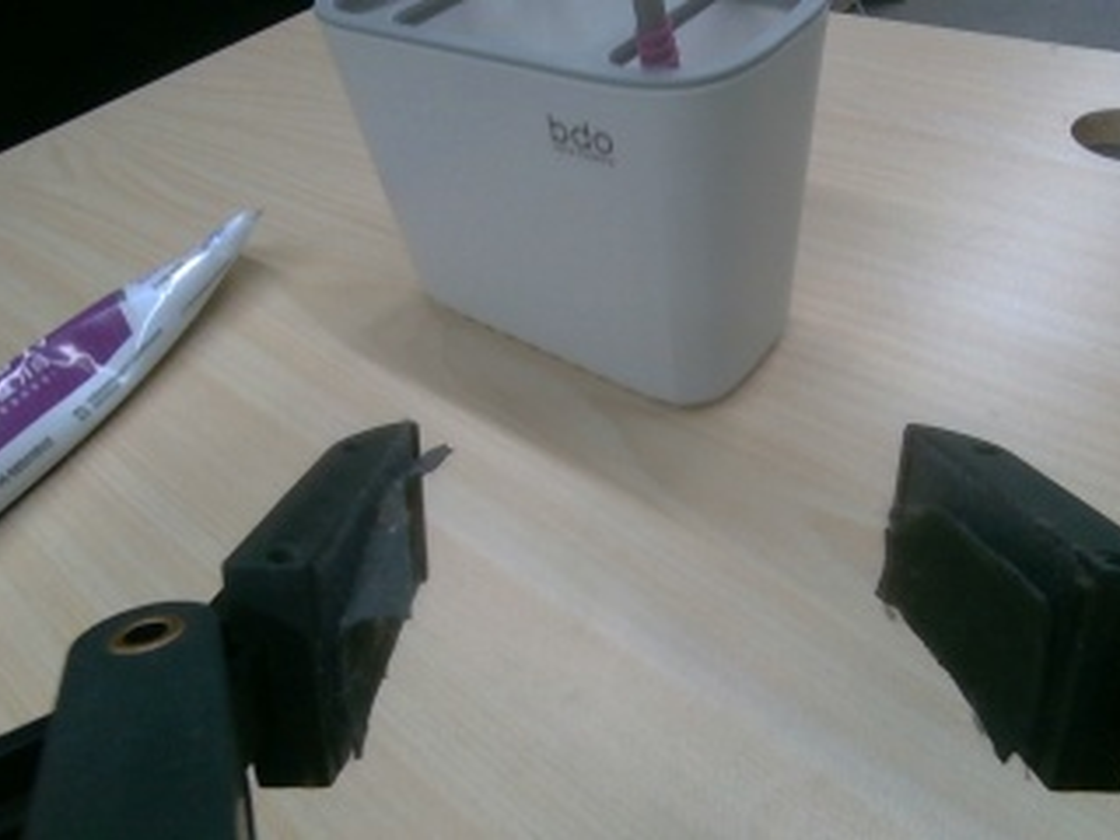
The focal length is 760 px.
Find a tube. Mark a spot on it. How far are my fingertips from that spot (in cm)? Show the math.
Where the fingertips would meet: pixel (646, 464), depth ≈ 11.2 cm
Tube: pixel (22, 411), depth ≈ 26.0 cm
Forward = object depth - fingertip depth = 26.0 - 11.2 = 14.8 cm
Right of the fingertips ≈ -20.3 cm
Down from the fingertips ≈ -0.9 cm
Straight-line distance = √(forward² + right² + down²) = √(14.8² + (-20.3)² + (-0.9)²) = 25.1 cm
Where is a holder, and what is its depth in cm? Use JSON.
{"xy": [579, 194], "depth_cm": 20.7}
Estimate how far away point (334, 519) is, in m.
0.07
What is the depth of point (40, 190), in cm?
42.0
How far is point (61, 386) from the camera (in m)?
0.27
